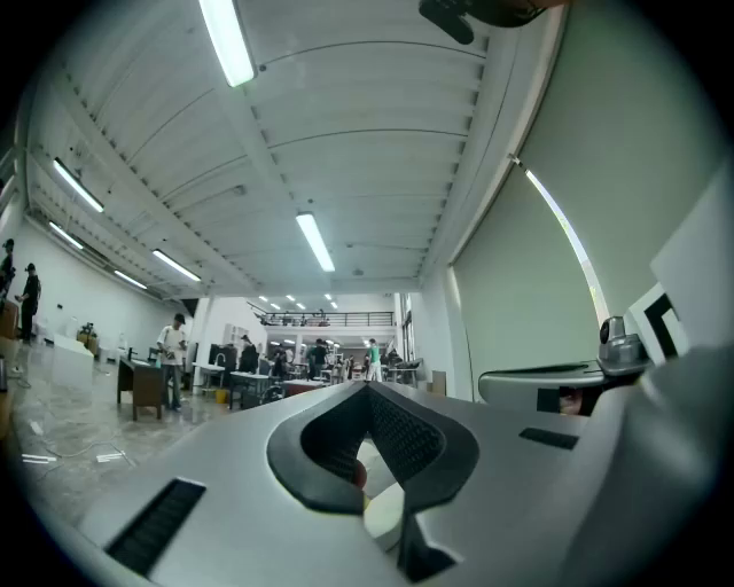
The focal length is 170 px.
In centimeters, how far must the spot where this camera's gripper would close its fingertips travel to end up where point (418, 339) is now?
425.7

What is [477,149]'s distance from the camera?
1.056 meters

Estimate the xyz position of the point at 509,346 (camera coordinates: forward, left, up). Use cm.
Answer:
(125.9, -132.0, -48.1)

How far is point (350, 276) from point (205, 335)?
160.39 inches

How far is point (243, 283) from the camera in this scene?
3.406m

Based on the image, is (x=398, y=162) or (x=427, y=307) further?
(x=427, y=307)

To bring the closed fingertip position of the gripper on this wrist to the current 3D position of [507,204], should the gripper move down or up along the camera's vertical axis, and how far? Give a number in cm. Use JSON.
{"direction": "up", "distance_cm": 85.2}

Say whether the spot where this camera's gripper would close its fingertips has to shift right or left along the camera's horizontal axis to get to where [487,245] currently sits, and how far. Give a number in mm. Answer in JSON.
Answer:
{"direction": "right", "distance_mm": 1306}

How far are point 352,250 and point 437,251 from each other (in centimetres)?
134.1

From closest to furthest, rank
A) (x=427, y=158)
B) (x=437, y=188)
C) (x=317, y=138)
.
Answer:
(x=317, y=138) < (x=427, y=158) < (x=437, y=188)

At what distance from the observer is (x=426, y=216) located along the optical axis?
81.36 inches

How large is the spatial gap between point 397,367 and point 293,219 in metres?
3.175

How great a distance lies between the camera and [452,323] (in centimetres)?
221.5

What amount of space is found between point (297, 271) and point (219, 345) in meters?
3.109

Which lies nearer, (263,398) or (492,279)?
(492,279)

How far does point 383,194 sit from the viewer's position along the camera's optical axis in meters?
1.785

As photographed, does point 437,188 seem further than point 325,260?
No

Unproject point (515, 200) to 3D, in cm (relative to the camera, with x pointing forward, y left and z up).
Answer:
(106.6, -127.0, 79.2)

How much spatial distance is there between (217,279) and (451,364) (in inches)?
205.38

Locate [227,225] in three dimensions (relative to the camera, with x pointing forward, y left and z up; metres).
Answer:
(2.050, 2.007, 1.014)

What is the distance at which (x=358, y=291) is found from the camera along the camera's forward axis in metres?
3.695

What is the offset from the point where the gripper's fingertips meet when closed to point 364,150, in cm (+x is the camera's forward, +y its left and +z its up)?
(120.8, 0.9, 137.3)

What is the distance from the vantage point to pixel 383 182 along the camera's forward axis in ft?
5.394

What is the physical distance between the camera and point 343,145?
126.2 centimetres

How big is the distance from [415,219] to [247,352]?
5148 millimetres

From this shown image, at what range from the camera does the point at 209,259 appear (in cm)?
252.6

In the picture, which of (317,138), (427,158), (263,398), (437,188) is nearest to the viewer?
(317,138)
